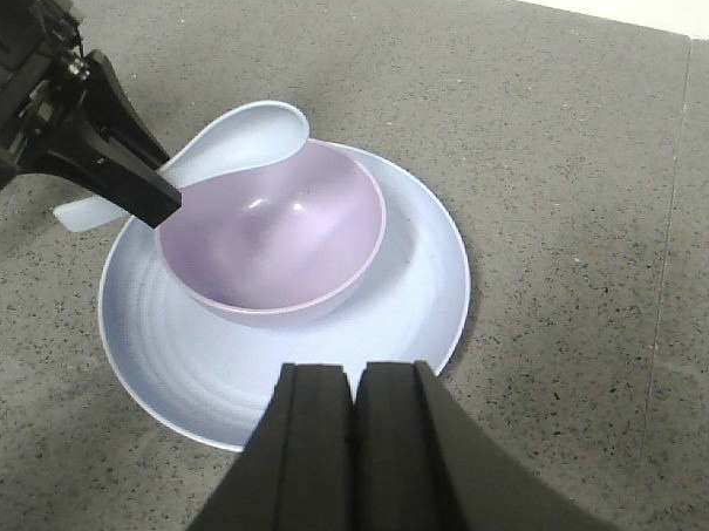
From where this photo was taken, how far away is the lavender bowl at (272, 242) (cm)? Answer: 38.2
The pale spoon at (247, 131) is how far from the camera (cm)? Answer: 30.2
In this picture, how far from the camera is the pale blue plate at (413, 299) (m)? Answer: 0.363
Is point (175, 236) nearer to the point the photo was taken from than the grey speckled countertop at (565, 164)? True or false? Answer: true
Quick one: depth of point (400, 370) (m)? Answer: 0.111
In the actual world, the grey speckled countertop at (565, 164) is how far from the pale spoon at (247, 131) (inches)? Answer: 10.1
